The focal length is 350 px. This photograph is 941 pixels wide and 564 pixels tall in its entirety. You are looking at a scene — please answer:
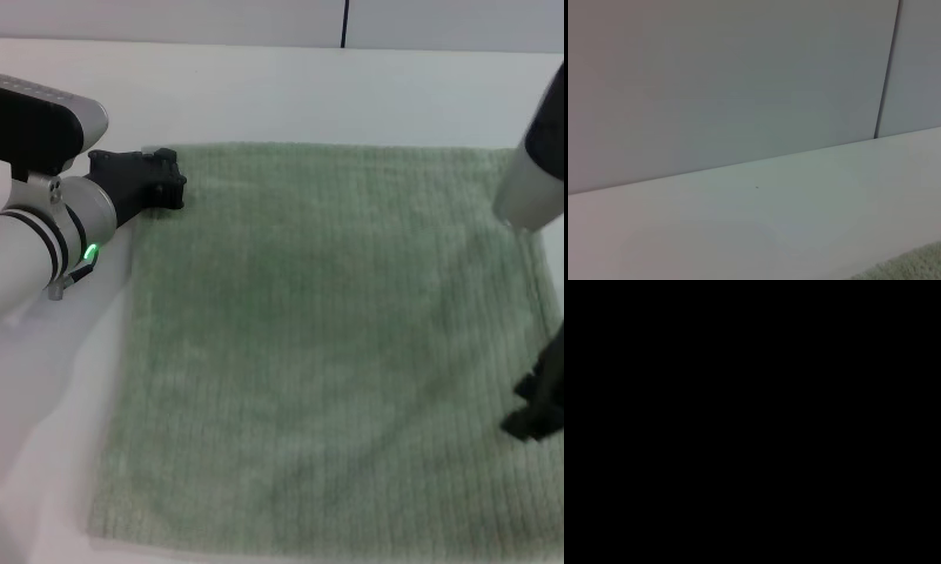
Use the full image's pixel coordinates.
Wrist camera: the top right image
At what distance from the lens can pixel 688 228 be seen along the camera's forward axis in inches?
10.64

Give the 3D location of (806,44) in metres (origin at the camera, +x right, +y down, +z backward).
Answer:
(0.047, -0.083, -0.304)

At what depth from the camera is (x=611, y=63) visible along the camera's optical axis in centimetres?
26.3

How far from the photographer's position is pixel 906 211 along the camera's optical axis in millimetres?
285

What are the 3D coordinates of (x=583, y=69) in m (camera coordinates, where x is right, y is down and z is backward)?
(-0.121, -0.052, -0.259)

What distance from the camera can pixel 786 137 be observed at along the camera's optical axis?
0.349m

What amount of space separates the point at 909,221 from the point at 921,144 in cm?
13.5

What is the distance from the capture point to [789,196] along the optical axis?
30.5cm

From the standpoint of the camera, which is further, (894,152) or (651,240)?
(894,152)

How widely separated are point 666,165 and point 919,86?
26.6 centimetres

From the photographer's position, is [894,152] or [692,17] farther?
[894,152]

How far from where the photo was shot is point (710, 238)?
26.1 centimetres

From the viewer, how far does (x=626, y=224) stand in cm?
27.6

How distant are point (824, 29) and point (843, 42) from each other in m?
0.024

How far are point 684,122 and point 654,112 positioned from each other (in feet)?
0.088

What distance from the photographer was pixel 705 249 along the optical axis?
0.825 feet

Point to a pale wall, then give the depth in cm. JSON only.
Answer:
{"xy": [732, 76], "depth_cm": 29.7}
